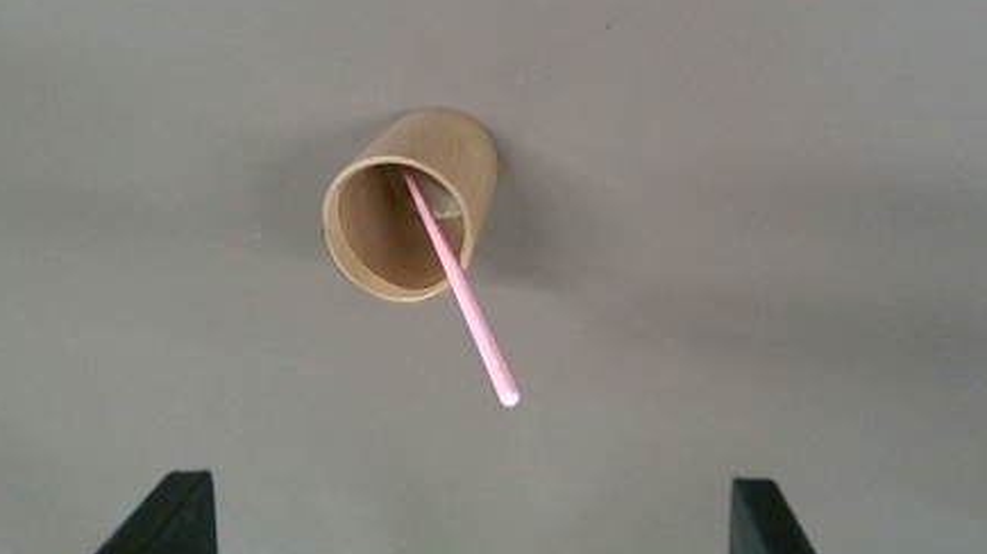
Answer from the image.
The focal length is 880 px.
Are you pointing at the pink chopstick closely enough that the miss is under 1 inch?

No.

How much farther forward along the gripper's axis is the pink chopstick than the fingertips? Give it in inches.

9 inches.

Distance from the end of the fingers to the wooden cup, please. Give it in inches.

14 inches.

